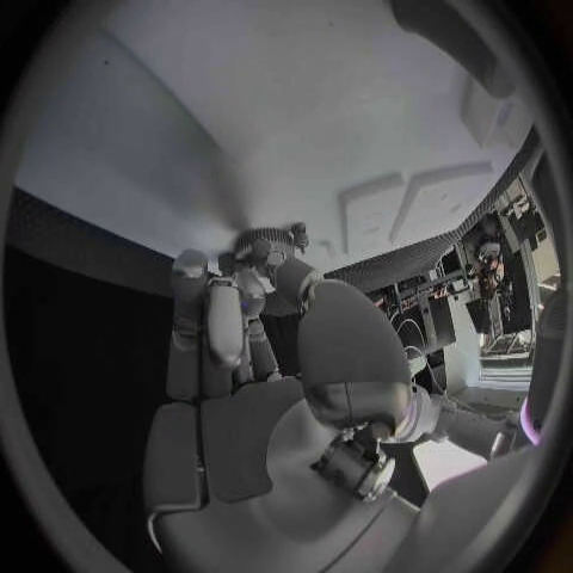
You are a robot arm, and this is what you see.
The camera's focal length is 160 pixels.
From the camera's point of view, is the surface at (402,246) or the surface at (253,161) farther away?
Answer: The surface at (402,246).
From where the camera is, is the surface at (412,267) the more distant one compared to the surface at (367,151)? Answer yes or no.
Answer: Yes.
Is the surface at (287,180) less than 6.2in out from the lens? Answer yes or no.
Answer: Yes.
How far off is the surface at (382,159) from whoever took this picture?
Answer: 3.2in.
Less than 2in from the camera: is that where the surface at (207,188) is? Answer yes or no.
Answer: No.
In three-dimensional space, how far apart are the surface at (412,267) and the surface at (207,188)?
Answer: 20.5in.
